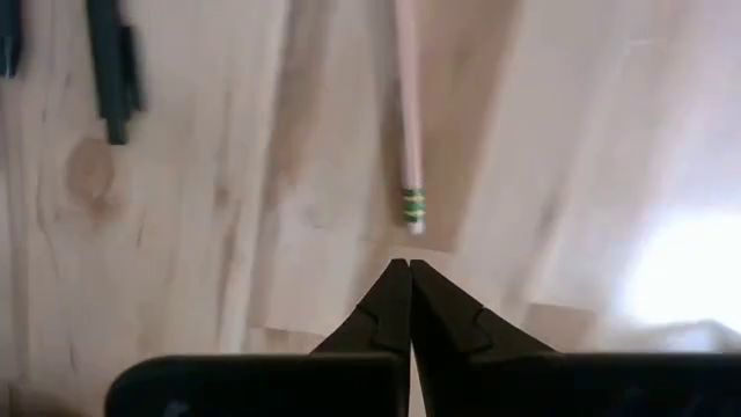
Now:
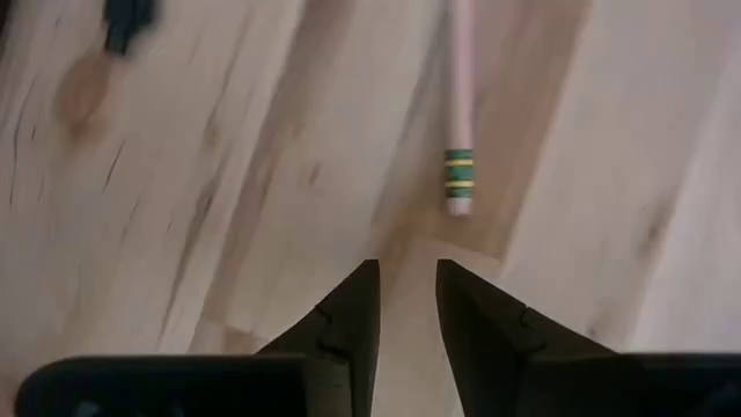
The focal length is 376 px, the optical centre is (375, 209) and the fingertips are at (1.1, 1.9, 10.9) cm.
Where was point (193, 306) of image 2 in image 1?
[238, 318]
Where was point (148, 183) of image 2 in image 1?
[177, 239]
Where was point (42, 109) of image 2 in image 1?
[57, 195]
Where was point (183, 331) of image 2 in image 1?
[234, 335]
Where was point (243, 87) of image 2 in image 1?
[239, 152]
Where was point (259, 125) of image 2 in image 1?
[260, 182]
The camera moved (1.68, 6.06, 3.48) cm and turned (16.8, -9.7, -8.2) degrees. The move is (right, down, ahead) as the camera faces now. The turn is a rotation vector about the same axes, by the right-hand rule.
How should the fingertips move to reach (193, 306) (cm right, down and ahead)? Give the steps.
Same point in image 1: (238, 318)
Lens distortion: small
With the camera's turn undone = (238, 318) rotated by (-16.8, 9.7, 8.2) degrees = (271, 423)
Disparity in y = 423 - 306 = 117 px
Pixels from centre = 423 - 209 = 214 px
Depth = (focal length * move down - pixels from centre * move ahead) / disparity = (376 * 6.06 - 214 * 3.48) / 117 = (2278.56 - 744.72) / 117 = 1533.84 / 117 = 13.1 cm
Right of the camera = (x - centre x) * depth / focal length = (193 - 375) * 13.1 / 376 = -6.3 cm
Down from the camera = (y - centre y) * depth / focal length = (306 - 209) * 13.1 / 376 = 3.4 cm
From the fingertips = (right, down, depth) - fingertips = (-6.3, 3.4, 13.1) - (1.1, 1.9, 10.9) = (-7.4, 1.5, 2.2) cm
If I closed now, would that point be between the fingertips? no
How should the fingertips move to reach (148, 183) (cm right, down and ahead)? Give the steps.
Same point in image 1: (177, 239)
Lens distortion: small
With the camera's turn undone = (177, 239) rotated by (-16.8, 9.7, 8.2) degrees = (234, 325)
Disparity in y = 325 - 183 = 142 px
Pixels from centre = 325 - 209 = 116 px
Depth = (focal length * move down - pixels from centre * move ahead) / disparity = (376 * 6.06 - 116 * 3.48) / 142 = (2278.56 - 403.68) / 142 = 1874.88 / 142 = 13.2 cm
Right of the camera = (x - centre x) * depth / focal length = (148 - 375) * 13.2 / 376 = -8.0 cm
Down from the camera = (y - centre y) * depth / focal length = (183 - 209) * 13.2 / 376 = -0.9 cm
From the fingertips = (right, down, depth) - fingertips = (-8.0, -0.9, 13.2) - (1.1, 1.9, 10.9) = (-9.1, -2.8, 2.3) cm
If I closed now, would that point be between the fingertips? no
